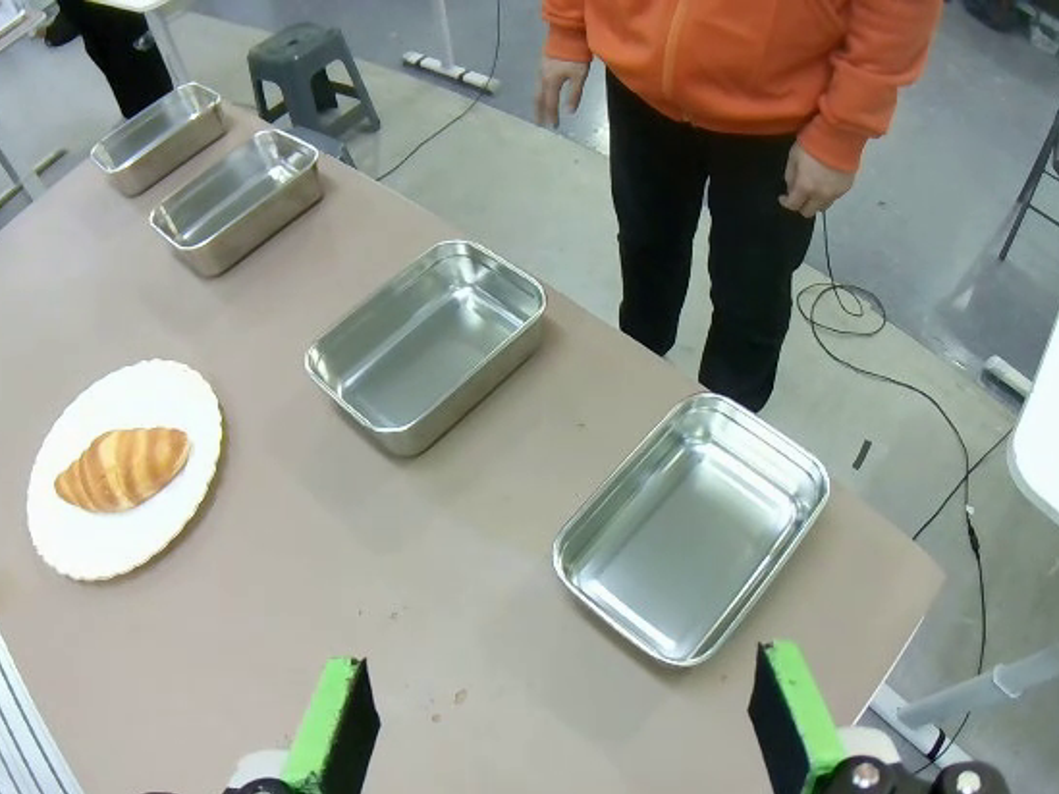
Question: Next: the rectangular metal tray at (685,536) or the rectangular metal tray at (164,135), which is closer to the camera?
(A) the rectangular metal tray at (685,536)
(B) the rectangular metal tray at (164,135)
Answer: (A)

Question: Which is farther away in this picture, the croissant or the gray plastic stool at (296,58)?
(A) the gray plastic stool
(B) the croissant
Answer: (A)

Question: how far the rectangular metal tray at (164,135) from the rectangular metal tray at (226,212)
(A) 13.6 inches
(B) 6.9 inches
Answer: (B)

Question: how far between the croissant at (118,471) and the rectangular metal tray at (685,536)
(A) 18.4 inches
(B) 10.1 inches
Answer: (A)

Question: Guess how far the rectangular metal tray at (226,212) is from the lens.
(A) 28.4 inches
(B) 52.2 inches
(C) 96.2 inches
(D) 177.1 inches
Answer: (A)

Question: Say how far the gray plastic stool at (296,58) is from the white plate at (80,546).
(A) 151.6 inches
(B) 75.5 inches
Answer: (B)

